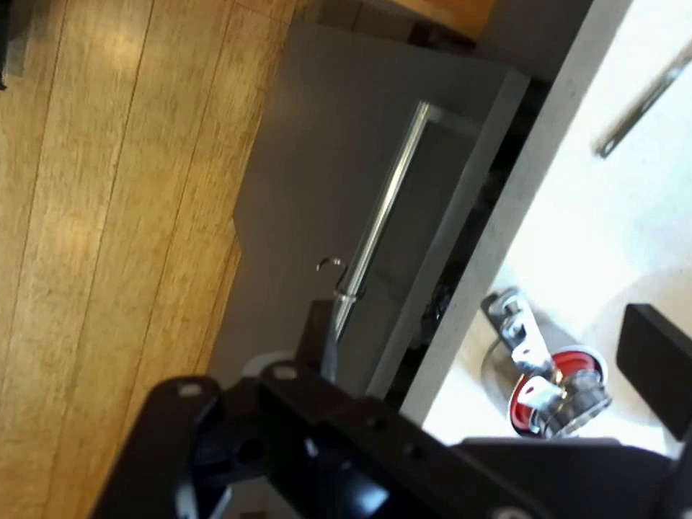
* **the measuring spoons at [563, 405] distance from viewpoint:** 346mm
* **point [97, 212] range from camera:** 1140mm
* **farthest of point [470, 431] and point [594, 492]:** Point [470, 431]
* **the measuring spoons at [563, 405] to point [470, 431] dist:** 99mm
* **point [594, 492] to point [73, 141] dist:** 1171mm
